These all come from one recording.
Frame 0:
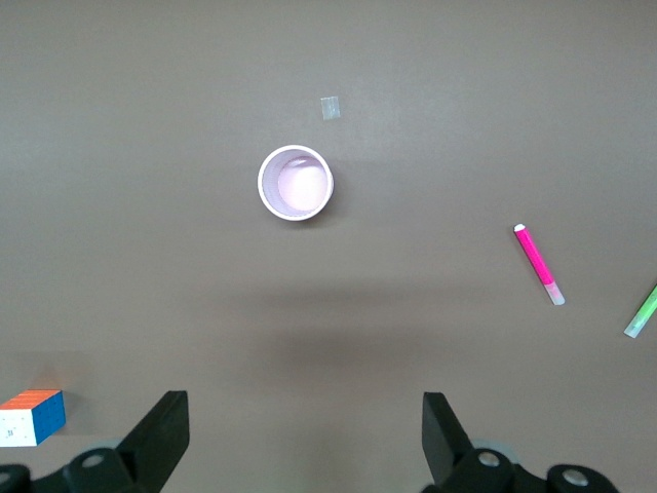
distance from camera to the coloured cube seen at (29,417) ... 59cm
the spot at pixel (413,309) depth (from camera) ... 60cm
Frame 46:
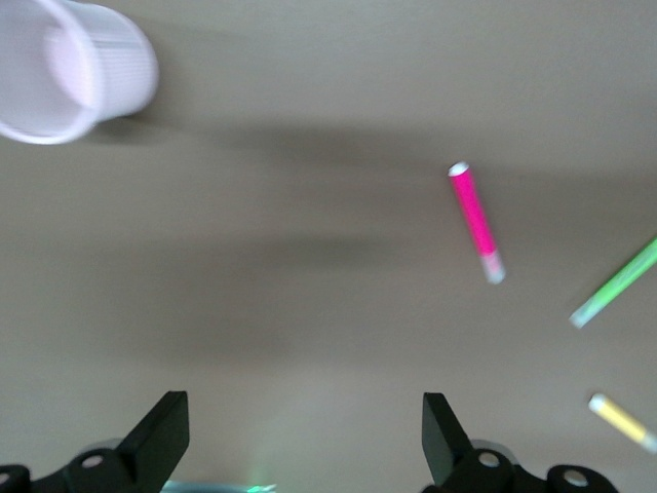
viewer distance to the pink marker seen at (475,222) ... 38cm
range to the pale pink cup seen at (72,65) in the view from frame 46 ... 32cm
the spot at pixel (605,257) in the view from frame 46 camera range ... 41cm
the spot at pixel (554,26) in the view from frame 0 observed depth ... 53cm
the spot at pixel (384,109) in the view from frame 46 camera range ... 34cm
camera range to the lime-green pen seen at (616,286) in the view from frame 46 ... 41cm
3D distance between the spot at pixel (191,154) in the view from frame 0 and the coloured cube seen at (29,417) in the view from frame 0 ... 46cm
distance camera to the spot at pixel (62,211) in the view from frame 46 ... 38cm
